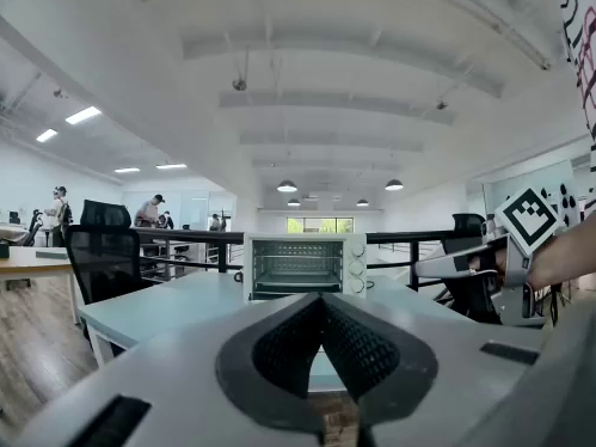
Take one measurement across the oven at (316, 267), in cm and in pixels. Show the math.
Physical size ≈ 41.2 cm
Edge pixels: (244, 267), (366, 267)
Apparent size = 366 - 244 = 122 px
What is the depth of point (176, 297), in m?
0.566
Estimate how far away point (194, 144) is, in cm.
287.5
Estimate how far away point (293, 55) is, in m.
2.329
